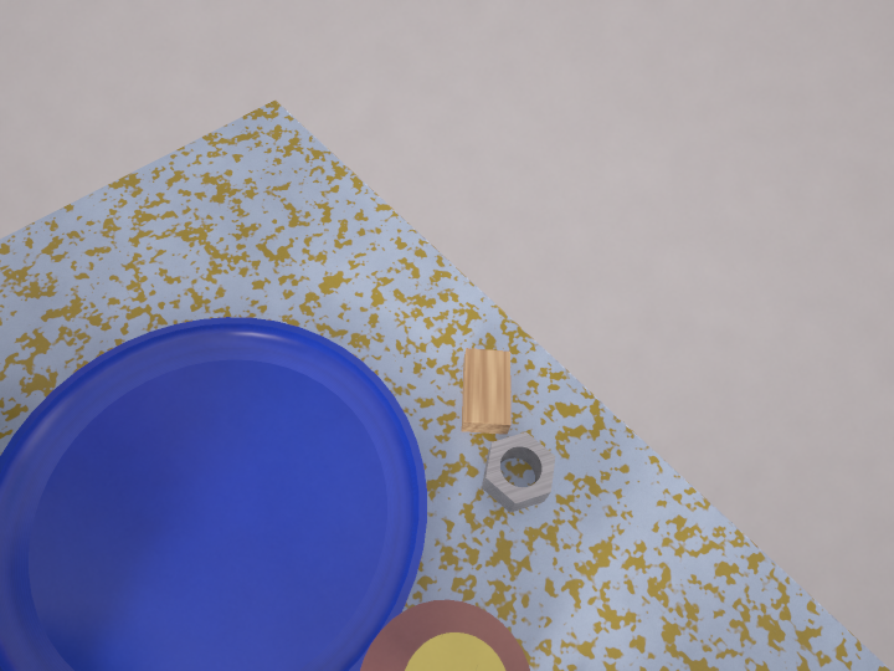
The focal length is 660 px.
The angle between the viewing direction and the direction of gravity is 30°.
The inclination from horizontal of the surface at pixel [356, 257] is 0°.
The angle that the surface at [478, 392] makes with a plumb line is 90°.
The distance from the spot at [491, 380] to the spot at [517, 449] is 39 millimetres.
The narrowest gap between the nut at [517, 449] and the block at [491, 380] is 7 millimetres.
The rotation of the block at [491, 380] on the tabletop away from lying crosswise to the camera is 88°.
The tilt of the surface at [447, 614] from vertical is 34°.
